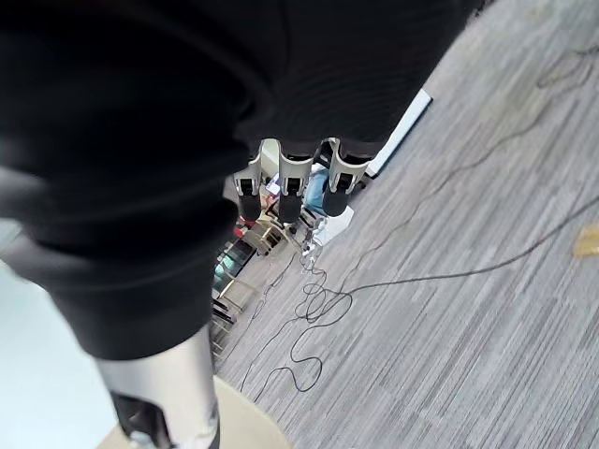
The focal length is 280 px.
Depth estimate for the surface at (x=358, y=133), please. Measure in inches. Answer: roughly 3.2 in
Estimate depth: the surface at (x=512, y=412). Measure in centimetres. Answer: roughly 63.2 cm
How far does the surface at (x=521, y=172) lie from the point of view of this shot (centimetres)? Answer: roughly 107.6 cm
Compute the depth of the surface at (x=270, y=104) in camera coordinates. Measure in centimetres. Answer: roughly 6.3 cm
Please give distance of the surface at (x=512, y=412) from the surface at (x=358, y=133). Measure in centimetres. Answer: roughly 85.1 cm
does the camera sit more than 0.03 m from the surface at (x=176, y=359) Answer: yes
